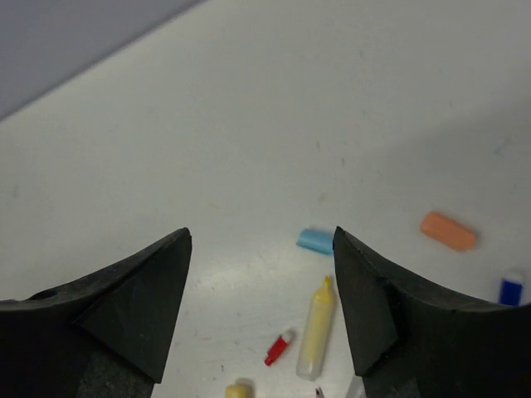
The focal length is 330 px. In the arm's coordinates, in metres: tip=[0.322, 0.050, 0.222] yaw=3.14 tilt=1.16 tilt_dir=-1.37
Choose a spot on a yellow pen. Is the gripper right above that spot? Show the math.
Yellow pen: pixel (323, 300)
Spot straight below the gripper: (354, 259)
Offset right in the image ≈ -0.030 m
Offset up in the image ≈ -0.041 m
Image right, in the arm's axes = (cos(yaw), sin(yaw)) = (cos(3.14), sin(3.14)) = (-1.000, 0.002)
Image up, in the arm's axes = (-sin(yaw), cos(yaw)) = (-0.002, -1.000)
Move = offset right × image right + offset up × image up = -0.030 × (-1.000, 0.002) + (-0.041) × (-0.002, -1.000) = (0.030, 0.041) m
Goal = tip + move = (0.322, 0.050) + (0.030, 0.041) = (0.352, 0.091) m
Length of the move = √(0.030² + 0.041²) = 0.051 m
Lined up (within 0.02 m)? 0.051 ≥ 0.02, so no
